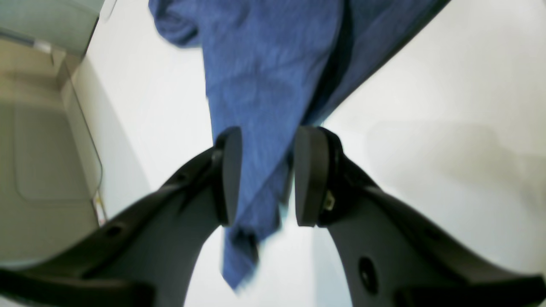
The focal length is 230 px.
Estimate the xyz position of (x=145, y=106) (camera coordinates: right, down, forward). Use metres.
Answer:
(-0.186, -0.070, 0.328)

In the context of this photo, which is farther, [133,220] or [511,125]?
[511,125]

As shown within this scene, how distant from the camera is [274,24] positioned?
0.192 meters

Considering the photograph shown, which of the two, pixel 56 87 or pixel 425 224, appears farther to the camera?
pixel 56 87

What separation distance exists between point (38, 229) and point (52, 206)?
48mm

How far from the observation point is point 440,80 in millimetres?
137

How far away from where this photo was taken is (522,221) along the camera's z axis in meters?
0.112

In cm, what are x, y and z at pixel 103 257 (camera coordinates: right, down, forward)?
(-3.7, 2.2, 4.9)

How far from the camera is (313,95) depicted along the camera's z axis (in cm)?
17.3

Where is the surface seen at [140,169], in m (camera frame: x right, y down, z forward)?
(-0.189, 0.019, 0.320)

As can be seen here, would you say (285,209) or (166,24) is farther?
(166,24)

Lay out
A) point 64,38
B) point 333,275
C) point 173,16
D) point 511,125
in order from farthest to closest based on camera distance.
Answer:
point 64,38 > point 173,16 > point 333,275 > point 511,125

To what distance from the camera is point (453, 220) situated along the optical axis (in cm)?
12.7

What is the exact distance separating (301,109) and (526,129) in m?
0.125

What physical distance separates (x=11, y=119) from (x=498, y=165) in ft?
2.337

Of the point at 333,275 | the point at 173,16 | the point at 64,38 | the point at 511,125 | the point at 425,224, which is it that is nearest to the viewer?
the point at 425,224

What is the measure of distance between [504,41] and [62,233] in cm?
52.6

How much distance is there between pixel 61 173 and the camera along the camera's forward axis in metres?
0.421

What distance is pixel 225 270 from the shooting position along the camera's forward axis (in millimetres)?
211

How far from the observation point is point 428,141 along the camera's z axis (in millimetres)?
138

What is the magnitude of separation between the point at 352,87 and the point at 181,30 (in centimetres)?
23.0

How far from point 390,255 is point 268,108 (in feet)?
0.510

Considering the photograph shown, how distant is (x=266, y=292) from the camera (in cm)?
18.8
